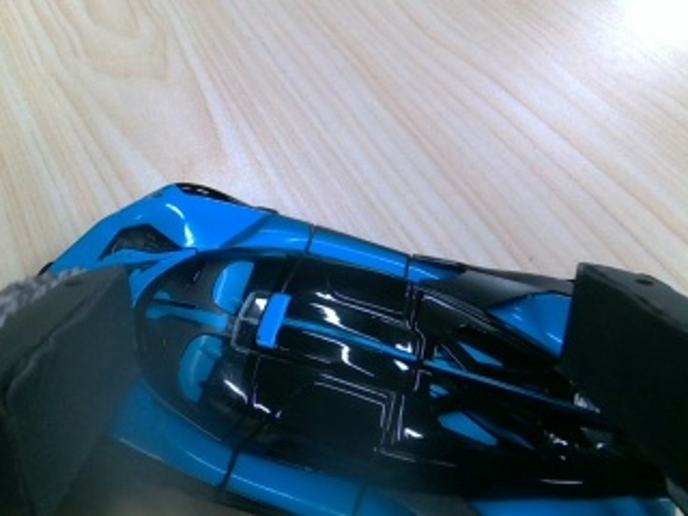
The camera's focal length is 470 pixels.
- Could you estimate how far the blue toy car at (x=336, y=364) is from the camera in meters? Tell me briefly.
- About 0.089 m from the camera.
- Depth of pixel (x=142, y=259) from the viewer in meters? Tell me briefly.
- Pixel (x=142, y=259) sits about 0.101 m away.
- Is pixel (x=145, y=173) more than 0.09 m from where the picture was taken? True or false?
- true
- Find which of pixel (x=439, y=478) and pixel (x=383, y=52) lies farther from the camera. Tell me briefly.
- Looks like pixel (x=383, y=52).
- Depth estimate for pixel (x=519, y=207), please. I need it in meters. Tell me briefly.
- Looks like 0.156 m.
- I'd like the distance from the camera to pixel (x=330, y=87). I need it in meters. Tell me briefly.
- It's roughly 0.177 m from the lens.
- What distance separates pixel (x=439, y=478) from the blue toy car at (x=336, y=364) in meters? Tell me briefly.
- It's about 0.027 m.
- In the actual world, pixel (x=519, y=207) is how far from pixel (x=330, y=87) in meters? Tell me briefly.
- Approximately 0.081 m.
